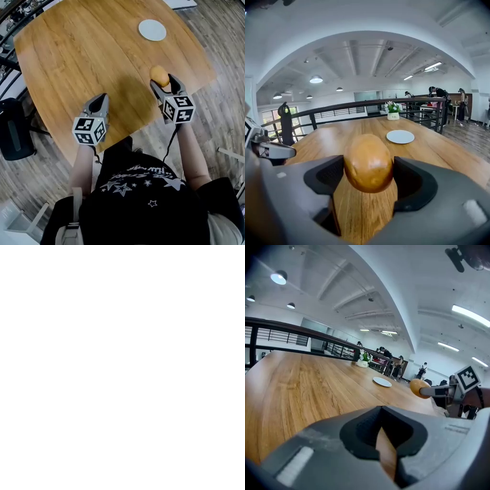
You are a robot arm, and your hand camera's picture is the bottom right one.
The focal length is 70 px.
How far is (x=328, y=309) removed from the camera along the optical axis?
4.52m

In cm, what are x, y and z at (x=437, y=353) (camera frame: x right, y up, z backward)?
(453.8, 93.9, -338.9)

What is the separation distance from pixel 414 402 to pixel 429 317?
148.60 inches

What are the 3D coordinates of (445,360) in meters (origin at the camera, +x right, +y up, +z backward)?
(4.932, 0.514, -3.059)

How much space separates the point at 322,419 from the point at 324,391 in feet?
0.39

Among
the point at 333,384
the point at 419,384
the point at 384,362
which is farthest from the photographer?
the point at 384,362

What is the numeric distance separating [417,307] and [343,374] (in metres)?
3.62

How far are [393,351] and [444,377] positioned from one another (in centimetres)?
404.2

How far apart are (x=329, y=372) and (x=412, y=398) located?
0.56m

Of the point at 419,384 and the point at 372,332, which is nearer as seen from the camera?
the point at 419,384

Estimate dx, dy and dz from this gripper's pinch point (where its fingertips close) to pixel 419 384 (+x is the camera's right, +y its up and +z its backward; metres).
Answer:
(0.151, -0.002, -0.098)

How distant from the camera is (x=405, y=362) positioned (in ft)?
15.40

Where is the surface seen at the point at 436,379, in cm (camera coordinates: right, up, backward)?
(444.4, -79.3, -335.3)

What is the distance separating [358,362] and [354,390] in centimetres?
52.2

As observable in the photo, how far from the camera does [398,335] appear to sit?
5.01m

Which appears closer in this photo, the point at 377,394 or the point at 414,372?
the point at 377,394

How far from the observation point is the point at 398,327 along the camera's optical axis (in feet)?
13.48

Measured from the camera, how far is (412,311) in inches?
72.22

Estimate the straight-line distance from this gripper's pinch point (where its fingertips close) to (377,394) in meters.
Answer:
0.26

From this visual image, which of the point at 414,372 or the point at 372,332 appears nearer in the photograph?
the point at 414,372

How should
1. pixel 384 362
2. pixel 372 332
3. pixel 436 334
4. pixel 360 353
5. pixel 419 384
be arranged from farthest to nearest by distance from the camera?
pixel 372 332, pixel 436 334, pixel 384 362, pixel 360 353, pixel 419 384

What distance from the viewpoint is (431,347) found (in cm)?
362.3

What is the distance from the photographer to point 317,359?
55.7 centimetres

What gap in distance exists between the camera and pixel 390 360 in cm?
208.8

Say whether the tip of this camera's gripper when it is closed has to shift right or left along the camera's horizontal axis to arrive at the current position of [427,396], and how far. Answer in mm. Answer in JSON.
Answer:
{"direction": "right", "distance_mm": 165}

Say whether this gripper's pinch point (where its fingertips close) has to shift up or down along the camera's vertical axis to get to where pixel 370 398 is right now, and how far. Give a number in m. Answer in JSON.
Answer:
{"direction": "down", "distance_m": 0.080}

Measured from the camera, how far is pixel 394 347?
515.8 centimetres
